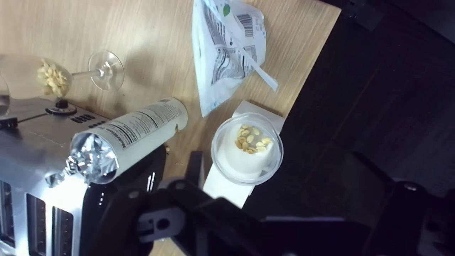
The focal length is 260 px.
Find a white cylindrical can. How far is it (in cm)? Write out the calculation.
Location: (136, 132)
Endpoints: (123, 115), (140, 159)
Span in the image = √((140 - 123)² + (159 - 115)²) = 47 px
Actual span ≈ 6.4 cm
Depth = focal length · actual span / span in the image = 260 · 6.4 / 47 = 35.4 cm
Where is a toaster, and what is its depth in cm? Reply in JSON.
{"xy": [49, 216], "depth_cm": 37.9}
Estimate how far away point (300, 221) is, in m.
0.096
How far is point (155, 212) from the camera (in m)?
0.110
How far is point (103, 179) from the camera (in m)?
0.335
